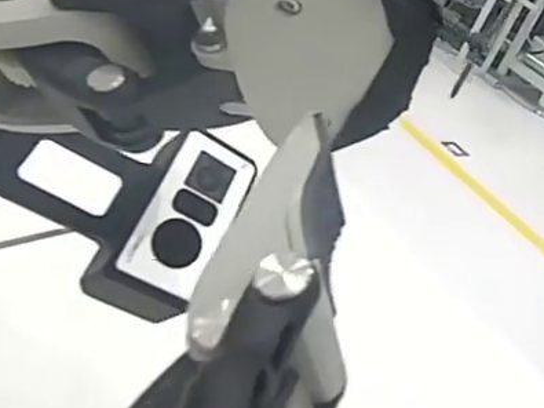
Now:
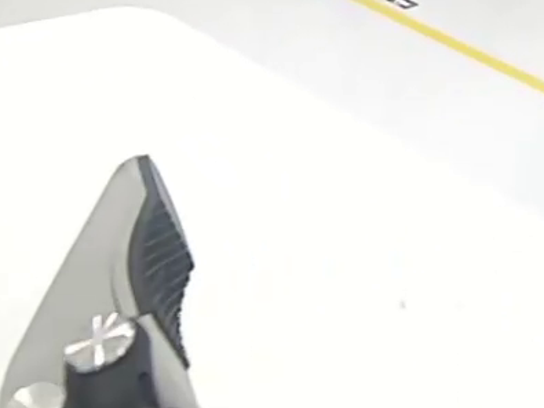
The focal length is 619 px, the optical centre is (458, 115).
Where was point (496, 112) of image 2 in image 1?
[524, 288]
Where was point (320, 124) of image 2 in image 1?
[445, 314]
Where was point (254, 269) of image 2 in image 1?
out of view
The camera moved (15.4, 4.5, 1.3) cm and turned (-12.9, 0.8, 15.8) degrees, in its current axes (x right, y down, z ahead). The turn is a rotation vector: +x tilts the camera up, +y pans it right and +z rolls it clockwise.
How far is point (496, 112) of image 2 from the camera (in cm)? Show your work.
Match in image 1: (524, 288)
Lens distortion: small
With the camera's turn undone = (524, 288) rotated by (12.9, -0.8, -15.8) degrees = (538, 124)
Parallax in x = 538 − 496 = 42 px
Pixels from centre = 538 − 458 = 80 px
Depth = (focal length × move right − pixels from centre × move ahead) ÷ parallax = (619 × 15.4 − 80 × 1.3) ÷ 42 = (9532.6 − 104) ÷ 42 = 9428.6 ÷ 42 = 224.5 cm
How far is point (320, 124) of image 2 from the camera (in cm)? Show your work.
Match in image 1: (445, 314)
Lens distortion: small
With the camera's turn undone = (445, 314) rotated by (12.9, -0.8, -15.8) degrees = (471, 167)
Parallax in x = 471 − 320 = 151 px
Pixels from centre = 471 − 458 = 13 px
Depth = (focal length × move right − pixels from centre × move ahead) ÷ parallax = (619 × 15.4 − 13 × 1.3) ÷ 151 = (9532.6 − 16.9) ÷ 151 = 9515.7 ÷ 151 = 63.0 cm
